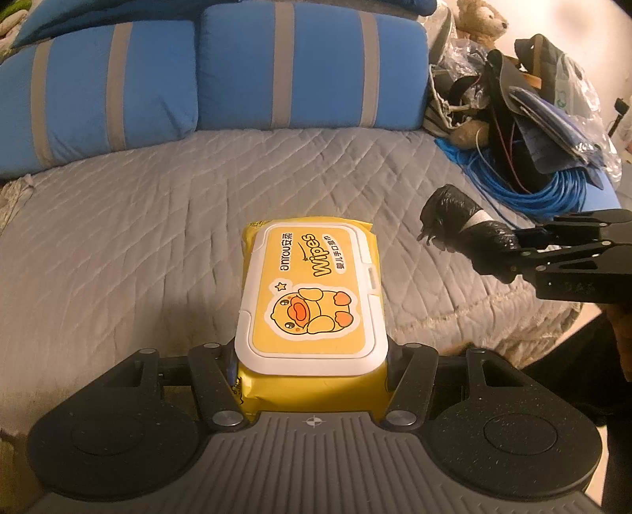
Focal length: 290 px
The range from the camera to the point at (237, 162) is 54 cm.
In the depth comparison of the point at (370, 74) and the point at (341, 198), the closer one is the point at (341, 198).
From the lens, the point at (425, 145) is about 68 cm away.
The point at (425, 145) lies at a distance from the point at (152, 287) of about 70 cm.
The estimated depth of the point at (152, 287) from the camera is 31 cm.
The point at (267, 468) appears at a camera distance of 5 cm.
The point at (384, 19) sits 55 cm from the camera.
